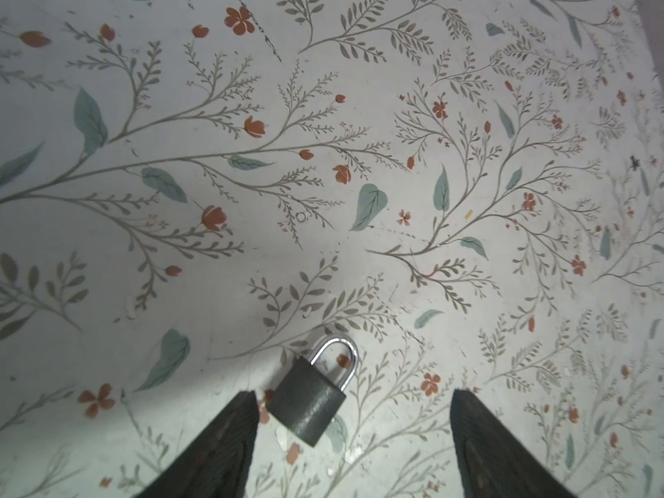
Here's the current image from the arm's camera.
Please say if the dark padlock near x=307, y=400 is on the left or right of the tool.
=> Left.
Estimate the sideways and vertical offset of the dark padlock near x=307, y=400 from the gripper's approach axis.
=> 2 cm left; 4 cm down.
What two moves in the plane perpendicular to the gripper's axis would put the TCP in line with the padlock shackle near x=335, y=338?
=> 1 cm left; 3 cm down.
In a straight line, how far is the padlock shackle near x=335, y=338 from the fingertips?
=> 6 cm.
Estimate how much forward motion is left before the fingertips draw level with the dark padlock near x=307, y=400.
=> 3 cm.
